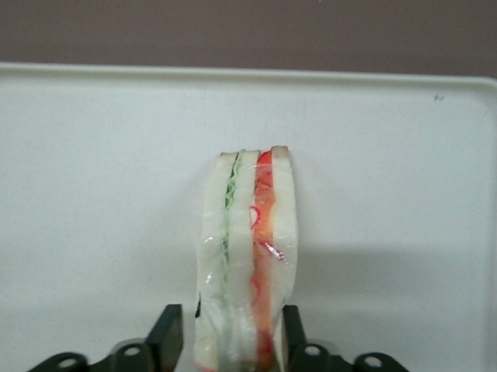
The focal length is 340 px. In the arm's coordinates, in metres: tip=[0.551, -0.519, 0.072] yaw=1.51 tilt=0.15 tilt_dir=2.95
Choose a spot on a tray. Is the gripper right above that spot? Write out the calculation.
Tray: pixel (95, 155)
Spot straight below the gripper: (233, 320)
Offset right in the picture ≈ -0.094 m
Offset up in the picture ≈ 0.089 m
Picture right, in the arm's axes = (cos(yaw), sin(yaw)) = (cos(1.51), sin(1.51)) = (0.061, 0.998)
Picture up, in the arm's axes = (-sin(yaw), cos(yaw)) = (-0.998, 0.061)
Move = offset right × picture right + offset up × picture up = -0.094 × (0.061, 0.998) + 0.089 × (-0.998, 0.061) = (-0.095, -0.088) m
Target = tip + move = (0.551, -0.519) + (-0.095, -0.088) = (0.456, -0.607) m
Length of the move = √((-0.095)² + (-0.088)²) = 0.129 m
Lined up (within 0.02 m)? 0.129 ≥ 0.02, so no
